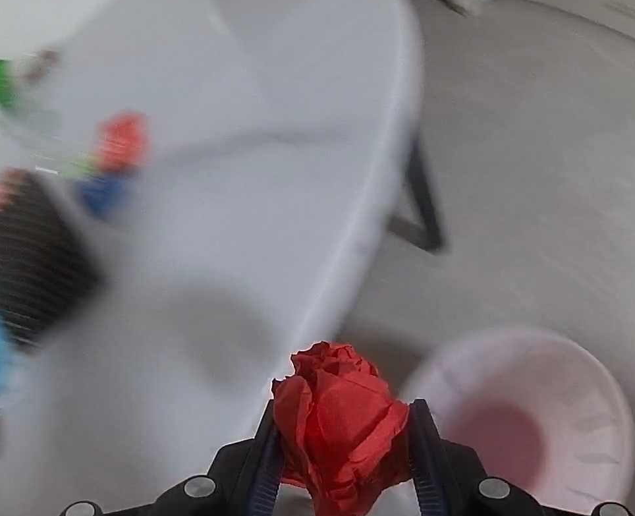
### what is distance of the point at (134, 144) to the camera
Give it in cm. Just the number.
34.4

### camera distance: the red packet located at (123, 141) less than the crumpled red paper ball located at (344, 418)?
No

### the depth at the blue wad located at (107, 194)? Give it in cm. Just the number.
31.2

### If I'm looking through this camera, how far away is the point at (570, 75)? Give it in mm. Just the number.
1204

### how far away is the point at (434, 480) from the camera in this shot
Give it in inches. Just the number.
3.0

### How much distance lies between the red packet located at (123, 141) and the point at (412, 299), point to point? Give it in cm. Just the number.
83.2

